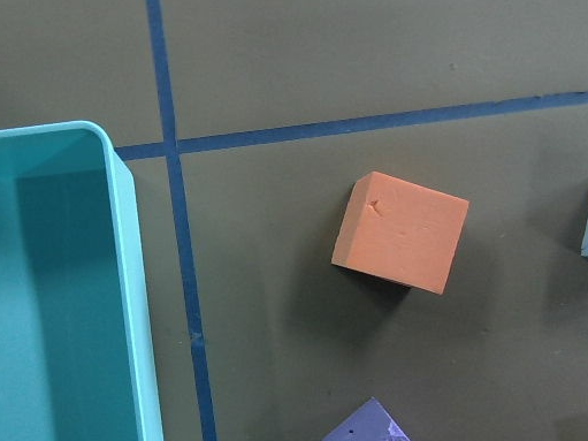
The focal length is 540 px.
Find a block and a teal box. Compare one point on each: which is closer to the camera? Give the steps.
Block: at (401, 226), depth ≈ 32.6 cm
Teal box: at (28, 405), depth ≈ 37.1 cm
Depths: 32.6 < 37.1
Answer: block
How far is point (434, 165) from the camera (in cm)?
38.6
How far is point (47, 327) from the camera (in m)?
0.371
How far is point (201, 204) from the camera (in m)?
0.378
